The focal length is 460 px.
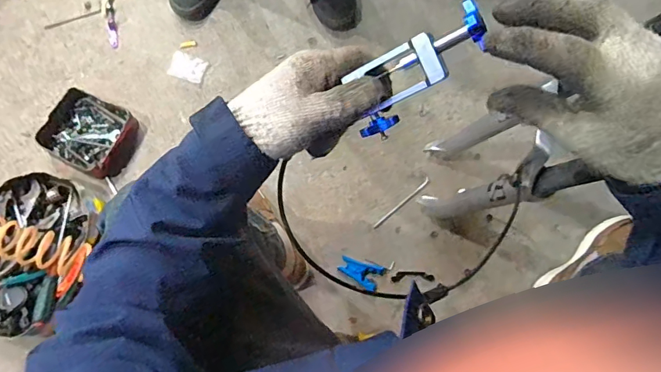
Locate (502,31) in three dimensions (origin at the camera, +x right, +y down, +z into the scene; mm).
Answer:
(111, -101, 306)

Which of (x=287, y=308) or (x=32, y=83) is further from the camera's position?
(x=32, y=83)

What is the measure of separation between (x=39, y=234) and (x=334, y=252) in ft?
1.900

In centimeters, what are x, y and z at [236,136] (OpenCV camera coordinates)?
(-7.7, -4.0, 36.4)

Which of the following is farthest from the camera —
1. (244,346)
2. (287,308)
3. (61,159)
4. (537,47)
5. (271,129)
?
(61,159)

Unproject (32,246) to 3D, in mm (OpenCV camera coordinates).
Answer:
(-570, 115, 845)

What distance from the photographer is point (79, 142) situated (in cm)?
94.7

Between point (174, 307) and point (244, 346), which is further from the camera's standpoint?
point (244, 346)

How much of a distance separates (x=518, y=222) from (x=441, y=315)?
246 millimetres

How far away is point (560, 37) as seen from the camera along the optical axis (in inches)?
11.57

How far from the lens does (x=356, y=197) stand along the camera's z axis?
97.7 centimetres

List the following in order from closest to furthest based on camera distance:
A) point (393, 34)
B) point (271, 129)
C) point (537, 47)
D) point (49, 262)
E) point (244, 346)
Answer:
point (537, 47)
point (271, 129)
point (244, 346)
point (49, 262)
point (393, 34)

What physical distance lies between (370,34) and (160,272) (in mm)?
840

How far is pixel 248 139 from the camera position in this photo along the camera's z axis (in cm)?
36.5

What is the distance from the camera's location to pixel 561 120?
0.338 m

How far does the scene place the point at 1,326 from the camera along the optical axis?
0.852m

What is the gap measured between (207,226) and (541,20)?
294 millimetres

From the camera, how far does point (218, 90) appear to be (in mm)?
1010

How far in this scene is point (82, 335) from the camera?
0.344 metres

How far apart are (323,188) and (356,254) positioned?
0.153 metres

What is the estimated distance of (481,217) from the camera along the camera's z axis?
984mm

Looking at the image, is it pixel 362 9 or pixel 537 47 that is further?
pixel 362 9

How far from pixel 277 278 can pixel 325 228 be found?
1.462 feet
